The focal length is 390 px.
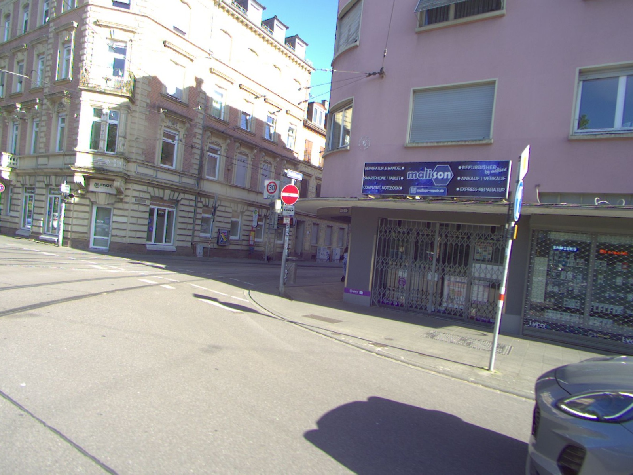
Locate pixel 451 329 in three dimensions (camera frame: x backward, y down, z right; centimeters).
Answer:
(-914, 208, 318)

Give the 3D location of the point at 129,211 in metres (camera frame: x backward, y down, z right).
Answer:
(-20.86, -1.30, -9.98)

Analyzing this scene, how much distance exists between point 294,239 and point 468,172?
983 inches

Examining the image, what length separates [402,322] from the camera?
31.1 feet

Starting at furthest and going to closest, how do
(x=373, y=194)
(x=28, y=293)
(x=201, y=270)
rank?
(x=201, y=270), (x=373, y=194), (x=28, y=293)

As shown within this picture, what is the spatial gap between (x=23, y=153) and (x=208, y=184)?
1118 centimetres

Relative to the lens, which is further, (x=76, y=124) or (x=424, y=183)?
(x=76, y=124)

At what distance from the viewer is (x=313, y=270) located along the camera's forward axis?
25.2 meters

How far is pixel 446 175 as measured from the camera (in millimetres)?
9217

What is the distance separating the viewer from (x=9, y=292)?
7.18m

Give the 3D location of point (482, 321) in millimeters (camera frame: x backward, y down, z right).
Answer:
(-10076, 2090, 4294)

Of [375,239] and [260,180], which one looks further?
[260,180]

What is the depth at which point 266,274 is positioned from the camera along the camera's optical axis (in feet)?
60.2

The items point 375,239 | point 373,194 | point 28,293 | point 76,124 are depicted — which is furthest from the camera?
point 76,124

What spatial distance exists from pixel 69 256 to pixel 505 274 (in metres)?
16.1

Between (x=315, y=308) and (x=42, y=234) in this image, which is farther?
(x=42, y=234)

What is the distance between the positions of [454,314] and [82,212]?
19092mm

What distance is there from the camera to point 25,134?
2397 centimetres

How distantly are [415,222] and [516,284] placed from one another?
10.2ft

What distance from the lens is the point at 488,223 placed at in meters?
9.88

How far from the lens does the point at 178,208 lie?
77.0 ft

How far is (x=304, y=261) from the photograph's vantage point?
112ft

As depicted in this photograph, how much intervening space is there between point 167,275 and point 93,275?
245 centimetres
